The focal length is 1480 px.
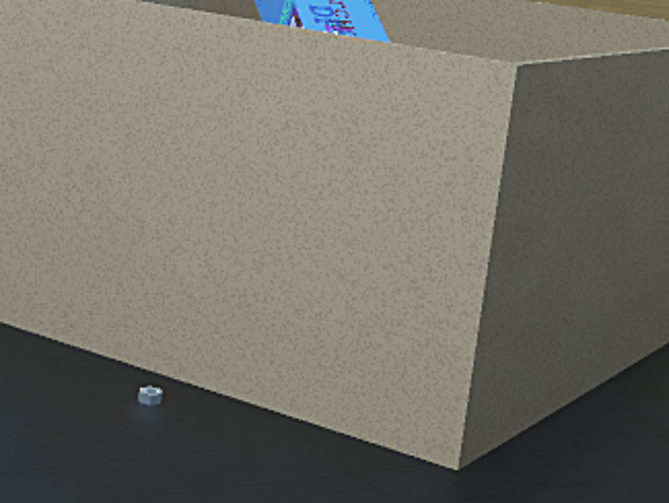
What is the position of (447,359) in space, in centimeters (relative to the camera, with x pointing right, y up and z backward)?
(4.7, -4.5, -61.5)

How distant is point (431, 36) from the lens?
1.036 metres

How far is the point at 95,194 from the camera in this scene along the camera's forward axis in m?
0.699

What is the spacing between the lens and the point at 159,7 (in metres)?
0.664

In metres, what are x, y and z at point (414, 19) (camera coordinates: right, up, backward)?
(0.056, 0.162, -1.041)

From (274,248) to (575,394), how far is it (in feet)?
0.589

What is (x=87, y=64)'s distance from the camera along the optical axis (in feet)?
2.265

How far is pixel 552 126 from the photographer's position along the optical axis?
62.7 cm

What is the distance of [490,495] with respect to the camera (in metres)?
0.598

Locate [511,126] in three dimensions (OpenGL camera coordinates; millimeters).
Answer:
(70, 49, -589)

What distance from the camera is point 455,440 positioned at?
2.030 feet

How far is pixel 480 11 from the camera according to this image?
3.329ft

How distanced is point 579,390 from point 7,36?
32.9cm

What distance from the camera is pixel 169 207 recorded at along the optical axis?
2.224ft
